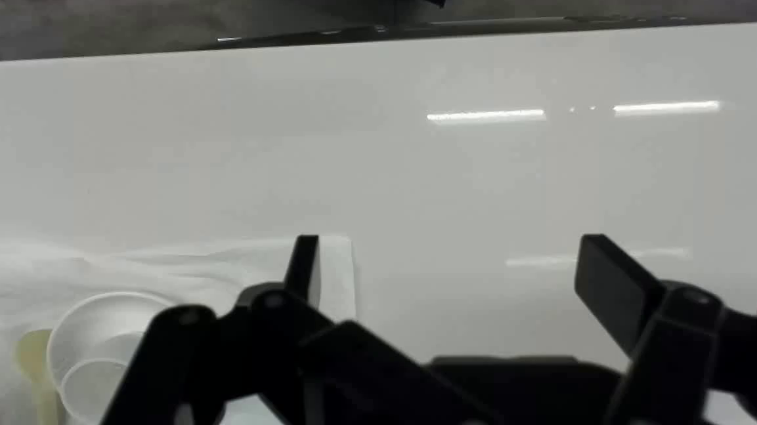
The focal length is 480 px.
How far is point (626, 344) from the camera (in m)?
0.131
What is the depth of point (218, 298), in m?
0.369
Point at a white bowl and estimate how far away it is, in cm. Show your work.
Position in the image: (98, 330)
Edges: (61, 399), (128, 292)
Size in the image = √((128 − 61)² + (399 − 292)²) = 126 px
True size ≈ 9.8 cm
Depth = focal length × true size ÷ size in the image = 480 × 9.8 ÷ 126 = 37.3 cm
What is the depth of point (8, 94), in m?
0.320
